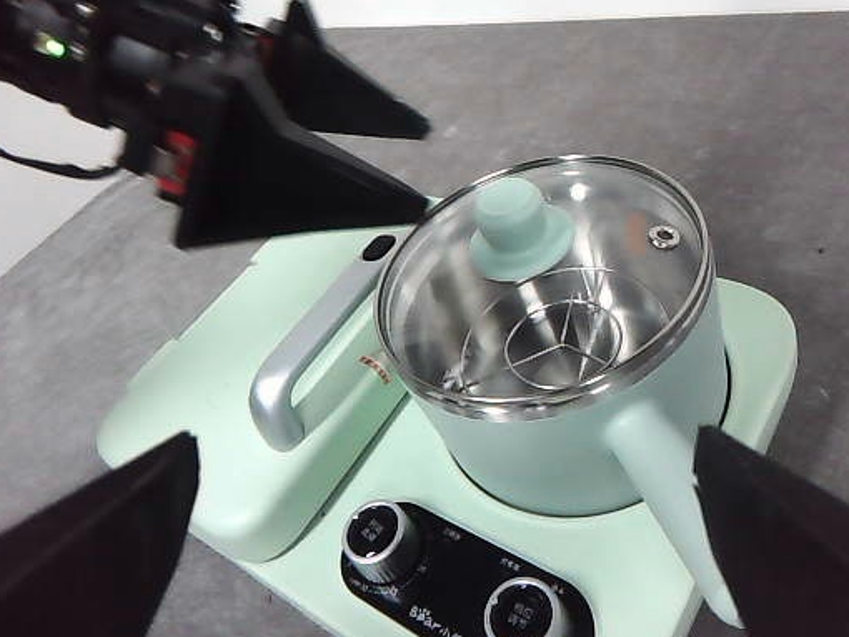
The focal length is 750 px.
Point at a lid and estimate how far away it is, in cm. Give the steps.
Position in the image: (553, 280)
Edges: (387, 349), (703, 221)
Apparent size = √((703 − 387)² + (349 − 221)²) = 341 px
Physical size ≈ 15.3 cm
Distance = focal length × physical size ÷ apparent size = 750 × 15.3 ÷ 341 = 33.7 cm
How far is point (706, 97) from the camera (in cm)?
63.5
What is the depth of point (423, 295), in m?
0.39
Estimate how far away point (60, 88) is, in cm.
26.5
